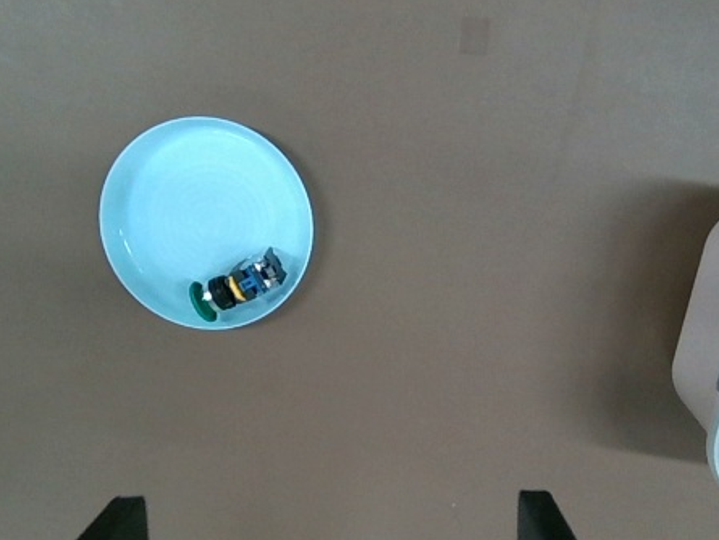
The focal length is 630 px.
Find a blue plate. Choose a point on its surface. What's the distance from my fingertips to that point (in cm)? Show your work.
Where the fingertips would meet: pixel (337, 505), depth ≈ 16.4 cm
Blue plate: pixel (201, 193), depth ≈ 54.4 cm
Ahead = object depth − fingertip depth = 54.4 − 16.4 = 38.0 cm
Right of the fingertips ≈ -14.2 cm
Down from the fingertips ≈ -12.8 cm
Straight-line distance = √(ahead² + right² + down²) = √(38.0² + (-14.2)² + (-12.8)²) = 42.5 cm
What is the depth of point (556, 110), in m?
0.522
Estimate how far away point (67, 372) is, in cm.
59.0
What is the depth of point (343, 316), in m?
0.569
